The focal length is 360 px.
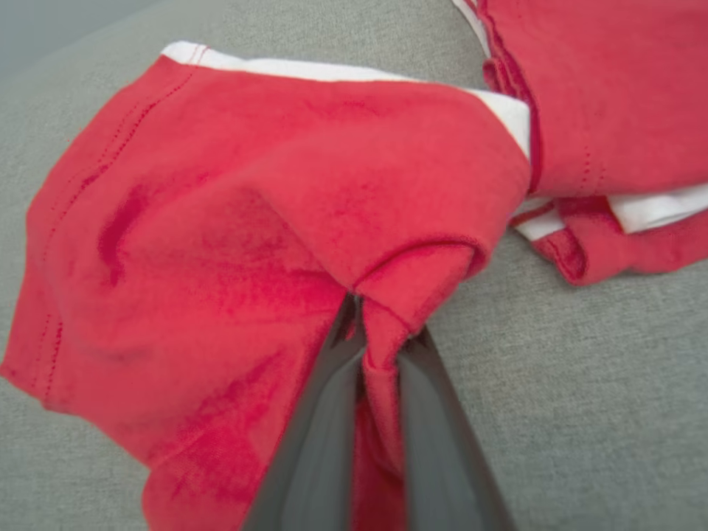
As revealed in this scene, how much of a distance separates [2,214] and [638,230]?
339 mm

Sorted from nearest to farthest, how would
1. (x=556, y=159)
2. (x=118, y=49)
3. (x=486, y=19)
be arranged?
(x=556, y=159) < (x=486, y=19) < (x=118, y=49)

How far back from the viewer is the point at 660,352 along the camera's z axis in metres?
0.112

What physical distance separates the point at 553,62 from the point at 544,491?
137mm

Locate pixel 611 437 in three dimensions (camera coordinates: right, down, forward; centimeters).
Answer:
(8.0, 5.4, 10.9)

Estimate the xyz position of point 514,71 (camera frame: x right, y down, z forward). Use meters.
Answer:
(0.054, -0.065, 0.119)

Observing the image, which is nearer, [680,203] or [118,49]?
[680,203]

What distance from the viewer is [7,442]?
0.174m

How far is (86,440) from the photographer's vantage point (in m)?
0.153

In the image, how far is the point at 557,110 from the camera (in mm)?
103

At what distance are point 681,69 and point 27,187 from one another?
339 millimetres

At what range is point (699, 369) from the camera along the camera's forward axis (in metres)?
0.108

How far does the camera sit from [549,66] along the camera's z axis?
0.112 meters

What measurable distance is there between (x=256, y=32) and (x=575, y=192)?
21.6cm

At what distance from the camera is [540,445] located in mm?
114

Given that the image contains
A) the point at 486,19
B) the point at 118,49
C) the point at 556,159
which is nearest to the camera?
the point at 556,159

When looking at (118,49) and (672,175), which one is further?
(118,49)

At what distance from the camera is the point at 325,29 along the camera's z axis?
0.677 ft

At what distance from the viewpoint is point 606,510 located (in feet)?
0.343

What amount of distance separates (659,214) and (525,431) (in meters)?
0.080

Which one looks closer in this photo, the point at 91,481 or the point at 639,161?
the point at 639,161

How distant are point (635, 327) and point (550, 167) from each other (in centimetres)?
6.3

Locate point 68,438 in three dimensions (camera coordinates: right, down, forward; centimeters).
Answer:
(-12.6, 7.6, 15.8)
